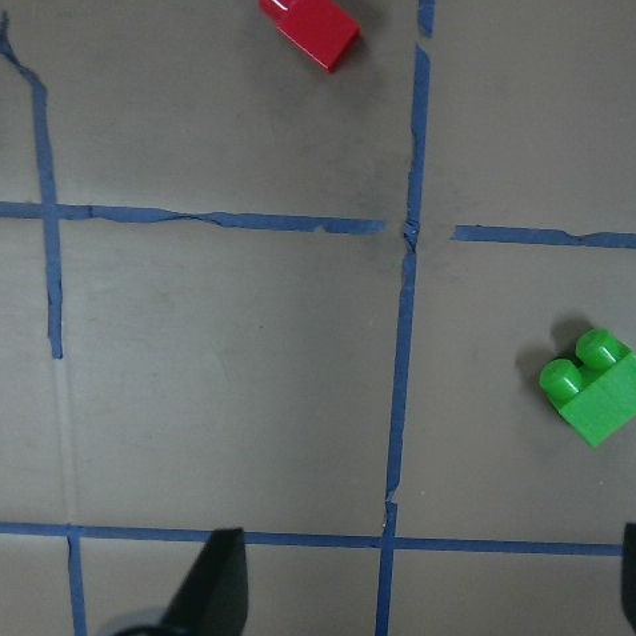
Going sideways from the left border of the picture to the red block seen at (312,23), would the path cross the green brick seen at (598,394)'s horizontal position?

no

If a gradient fades the image to black at its bottom edge, which of the green brick seen at (598,394) or the red block seen at (312,23) would be dimmed more?

the green brick

If the red block seen at (312,23) tows the green brick seen at (598,394) behind it, which way is the pair heading in the image, right or left?

left

